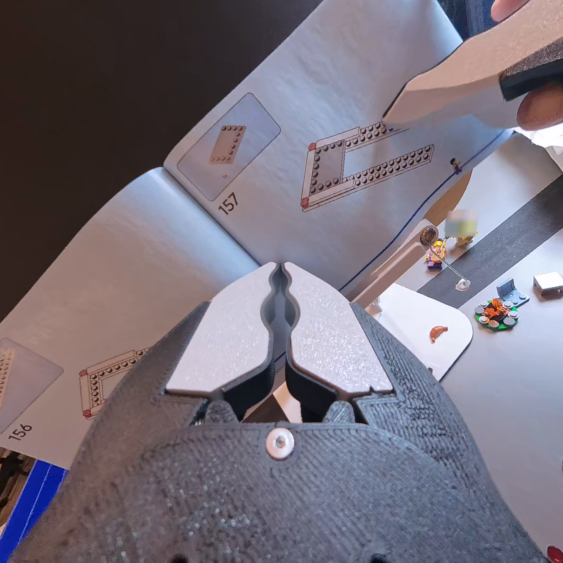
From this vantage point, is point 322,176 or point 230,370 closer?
point 230,370

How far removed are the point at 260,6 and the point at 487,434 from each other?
1.068 ft

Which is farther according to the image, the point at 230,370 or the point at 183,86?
the point at 183,86

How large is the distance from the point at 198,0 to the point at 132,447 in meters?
0.173

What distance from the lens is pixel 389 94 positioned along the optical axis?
13.0 cm

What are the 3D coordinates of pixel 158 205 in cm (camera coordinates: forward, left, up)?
(11.7, 6.1, 3.8)

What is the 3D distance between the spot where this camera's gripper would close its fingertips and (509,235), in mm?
297

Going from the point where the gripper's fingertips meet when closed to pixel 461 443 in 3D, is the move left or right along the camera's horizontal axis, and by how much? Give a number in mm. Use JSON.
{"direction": "right", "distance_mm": 41}

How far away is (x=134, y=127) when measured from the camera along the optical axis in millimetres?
114

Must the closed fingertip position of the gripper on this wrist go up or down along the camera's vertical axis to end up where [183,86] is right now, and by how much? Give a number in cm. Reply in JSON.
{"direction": "up", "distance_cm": 8.5}

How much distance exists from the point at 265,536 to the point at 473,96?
0.517ft

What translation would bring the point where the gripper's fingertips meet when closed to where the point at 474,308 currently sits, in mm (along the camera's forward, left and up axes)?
(103, -202, -38)

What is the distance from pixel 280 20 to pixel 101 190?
12.0cm

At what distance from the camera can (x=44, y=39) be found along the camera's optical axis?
0.100 metres

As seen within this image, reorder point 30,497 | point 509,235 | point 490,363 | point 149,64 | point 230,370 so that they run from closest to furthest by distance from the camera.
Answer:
point 230,370, point 149,64, point 490,363, point 509,235, point 30,497

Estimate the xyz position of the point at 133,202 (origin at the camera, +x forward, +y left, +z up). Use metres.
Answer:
(0.113, 0.071, 0.038)

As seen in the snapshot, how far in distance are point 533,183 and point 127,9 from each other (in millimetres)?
421

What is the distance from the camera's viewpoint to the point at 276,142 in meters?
0.124

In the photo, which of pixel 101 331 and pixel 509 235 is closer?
pixel 101 331

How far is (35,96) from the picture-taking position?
0.105 m

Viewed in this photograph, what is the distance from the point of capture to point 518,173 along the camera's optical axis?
310 mm

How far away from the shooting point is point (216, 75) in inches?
4.50

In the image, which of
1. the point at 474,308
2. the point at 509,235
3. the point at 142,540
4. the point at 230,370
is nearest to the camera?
the point at 142,540

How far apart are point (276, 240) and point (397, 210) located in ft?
0.253

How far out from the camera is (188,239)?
12.3 cm

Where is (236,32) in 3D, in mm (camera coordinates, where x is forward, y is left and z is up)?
(112, 22, 118)

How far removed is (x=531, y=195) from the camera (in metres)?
0.284
